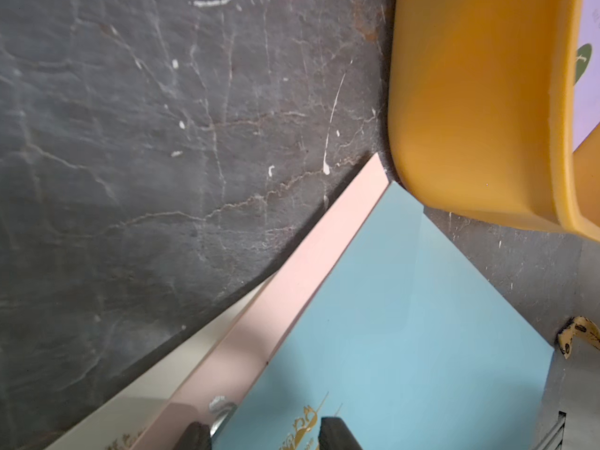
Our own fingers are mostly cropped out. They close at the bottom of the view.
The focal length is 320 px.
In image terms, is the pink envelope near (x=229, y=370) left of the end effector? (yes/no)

yes

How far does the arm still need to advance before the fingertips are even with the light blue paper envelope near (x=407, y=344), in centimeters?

5.5

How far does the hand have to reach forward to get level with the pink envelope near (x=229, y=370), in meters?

0.013

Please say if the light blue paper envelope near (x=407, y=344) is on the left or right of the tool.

right

